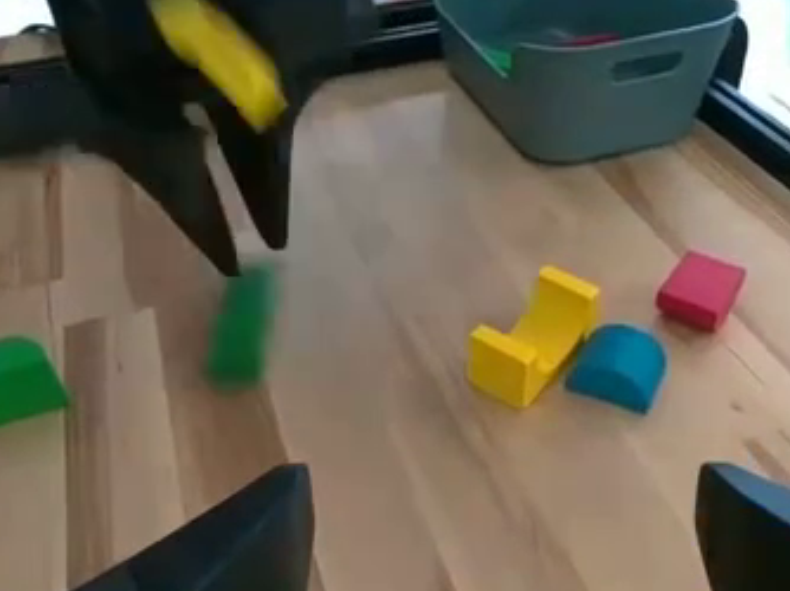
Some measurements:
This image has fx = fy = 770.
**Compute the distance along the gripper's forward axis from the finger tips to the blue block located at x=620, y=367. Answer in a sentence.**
It's 20.6 centimeters.

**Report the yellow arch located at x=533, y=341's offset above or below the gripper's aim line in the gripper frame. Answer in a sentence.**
Go 5.7 centimeters down.

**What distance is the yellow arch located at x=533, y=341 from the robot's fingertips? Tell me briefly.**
roughly 24.1 centimeters

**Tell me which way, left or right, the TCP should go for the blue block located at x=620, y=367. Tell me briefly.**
My answer: right.

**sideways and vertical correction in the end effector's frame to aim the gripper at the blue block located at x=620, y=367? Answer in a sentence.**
Go 6.4 centimeters right and 5.9 centimeters down.

